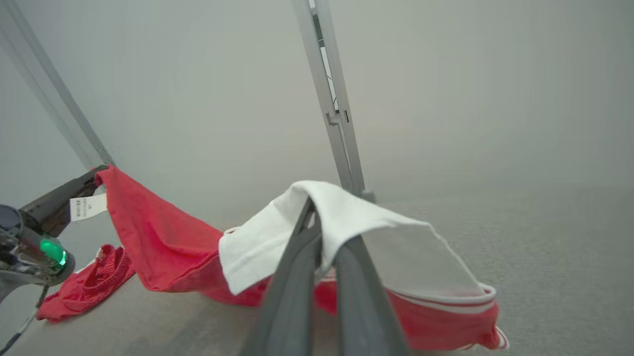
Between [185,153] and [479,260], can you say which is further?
[185,153]

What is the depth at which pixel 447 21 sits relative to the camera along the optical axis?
523 millimetres

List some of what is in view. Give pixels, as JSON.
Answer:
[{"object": "garment", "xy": [346, 217]}]

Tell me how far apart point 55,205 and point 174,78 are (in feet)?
2.211

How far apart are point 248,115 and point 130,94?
46.9 cm

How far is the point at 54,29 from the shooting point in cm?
79.7

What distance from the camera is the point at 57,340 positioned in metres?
0.379

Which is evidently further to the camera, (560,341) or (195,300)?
(195,300)

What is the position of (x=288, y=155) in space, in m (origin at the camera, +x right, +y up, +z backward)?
(-0.092, 0.074, -0.798)

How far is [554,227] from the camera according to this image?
0.323 m

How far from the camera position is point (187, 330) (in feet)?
1.074

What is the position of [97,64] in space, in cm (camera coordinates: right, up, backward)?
(-77.0, 40.1, -82.4)

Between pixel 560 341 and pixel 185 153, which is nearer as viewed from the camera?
pixel 560 341

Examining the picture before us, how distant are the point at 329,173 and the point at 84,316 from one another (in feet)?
2.110

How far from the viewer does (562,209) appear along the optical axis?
1.148 ft

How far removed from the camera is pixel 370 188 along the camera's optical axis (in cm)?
77.5

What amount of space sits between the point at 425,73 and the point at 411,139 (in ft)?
0.553

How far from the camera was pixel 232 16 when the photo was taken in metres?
0.640
